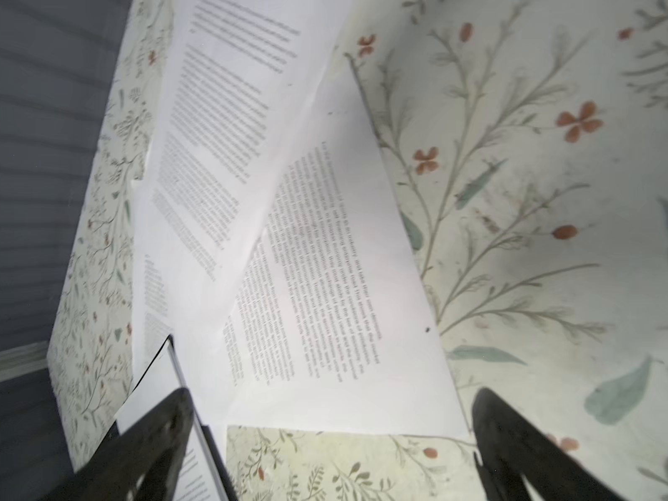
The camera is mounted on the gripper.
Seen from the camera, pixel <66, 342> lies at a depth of 59.8cm.
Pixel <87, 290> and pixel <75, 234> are 14.6cm apart.
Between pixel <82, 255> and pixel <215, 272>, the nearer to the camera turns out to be pixel <215, 272>.
